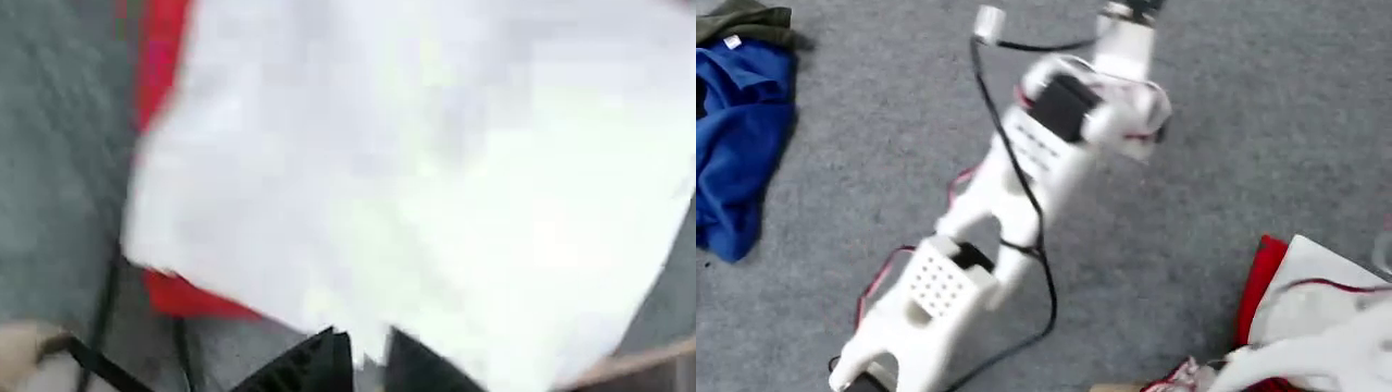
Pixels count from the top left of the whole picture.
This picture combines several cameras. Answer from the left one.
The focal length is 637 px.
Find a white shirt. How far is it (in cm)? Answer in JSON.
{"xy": [445, 164], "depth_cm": 23.4}
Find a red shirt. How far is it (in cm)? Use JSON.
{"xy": [159, 8], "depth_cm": 20.6}
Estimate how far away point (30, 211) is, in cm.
23.7
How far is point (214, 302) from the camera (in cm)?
24.3
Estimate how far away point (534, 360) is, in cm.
26.5
